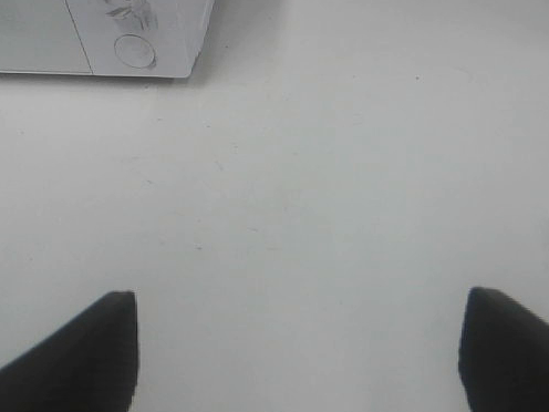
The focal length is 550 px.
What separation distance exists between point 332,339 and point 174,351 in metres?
0.104

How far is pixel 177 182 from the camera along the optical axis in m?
0.463

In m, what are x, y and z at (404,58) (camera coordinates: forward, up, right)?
(0.557, 0.152, 0.133)

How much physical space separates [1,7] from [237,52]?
214 millimetres

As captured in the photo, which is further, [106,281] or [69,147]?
[69,147]

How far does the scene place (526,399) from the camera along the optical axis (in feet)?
0.304

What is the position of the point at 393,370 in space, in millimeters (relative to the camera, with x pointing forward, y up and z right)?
(355, -105, 76)

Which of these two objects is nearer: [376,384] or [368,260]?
[376,384]

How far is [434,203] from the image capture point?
438mm

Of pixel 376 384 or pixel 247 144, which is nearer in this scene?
pixel 376 384

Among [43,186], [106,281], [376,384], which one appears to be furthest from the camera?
[43,186]

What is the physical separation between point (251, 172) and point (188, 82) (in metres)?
0.137

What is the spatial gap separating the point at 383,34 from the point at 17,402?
1.863 feet

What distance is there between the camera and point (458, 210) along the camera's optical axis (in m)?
0.432

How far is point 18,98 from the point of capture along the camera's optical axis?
1.765ft

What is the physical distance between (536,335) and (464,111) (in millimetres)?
445

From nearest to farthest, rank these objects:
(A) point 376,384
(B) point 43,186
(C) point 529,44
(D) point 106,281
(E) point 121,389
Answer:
(E) point 121,389, (A) point 376,384, (D) point 106,281, (B) point 43,186, (C) point 529,44

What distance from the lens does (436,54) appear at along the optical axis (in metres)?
0.559

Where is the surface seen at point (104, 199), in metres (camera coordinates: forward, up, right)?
(0.455, 0.005, -0.137)

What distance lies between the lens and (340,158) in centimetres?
47.2

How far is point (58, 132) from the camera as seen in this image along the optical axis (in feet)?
1.662

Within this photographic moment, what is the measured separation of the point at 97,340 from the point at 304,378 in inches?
10.79

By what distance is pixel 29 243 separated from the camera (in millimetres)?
432
